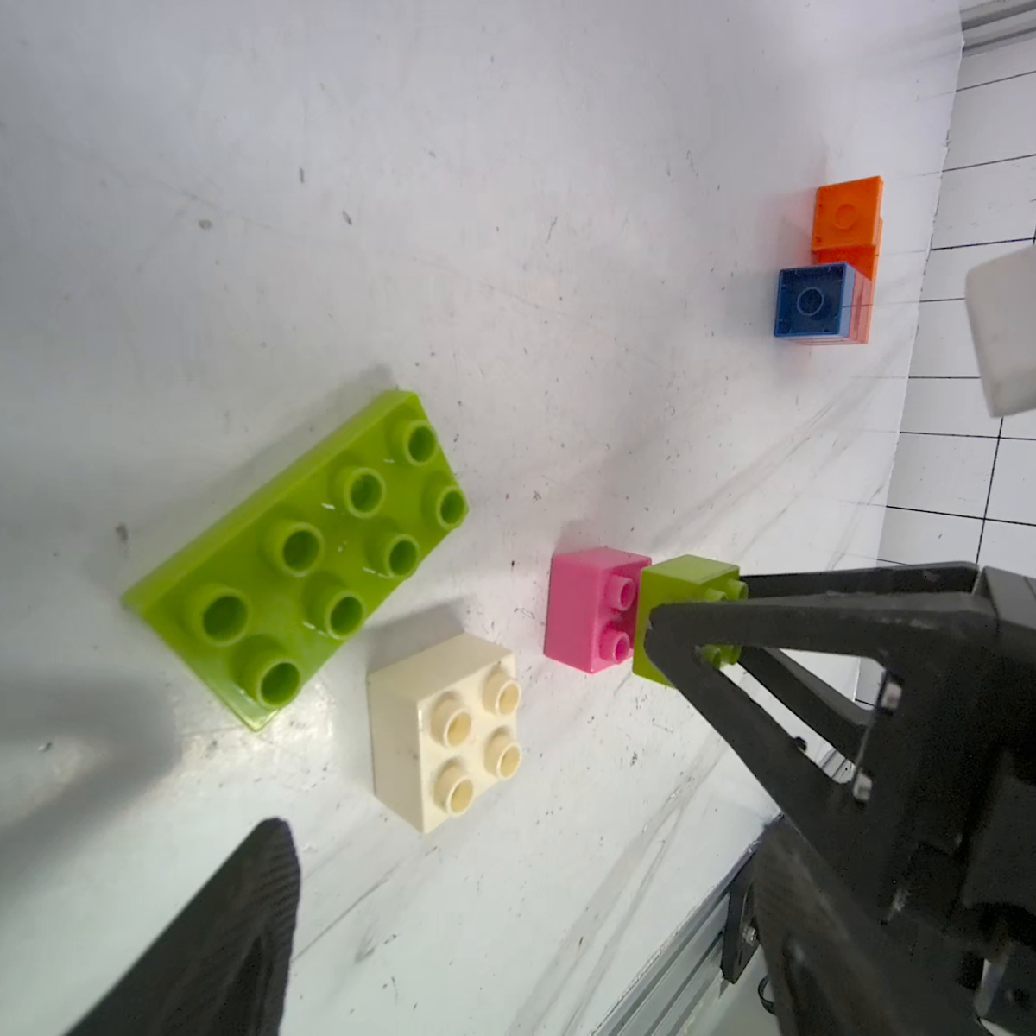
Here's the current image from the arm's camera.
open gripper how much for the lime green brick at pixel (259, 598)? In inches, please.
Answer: About 1.2 in
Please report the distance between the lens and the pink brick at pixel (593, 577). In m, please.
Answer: About 0.179 m
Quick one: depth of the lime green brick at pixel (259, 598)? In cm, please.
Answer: About 10.3 cm
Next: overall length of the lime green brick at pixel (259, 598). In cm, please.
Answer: About 6.1 cm
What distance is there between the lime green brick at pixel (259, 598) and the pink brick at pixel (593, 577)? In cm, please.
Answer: About 10.1 cm
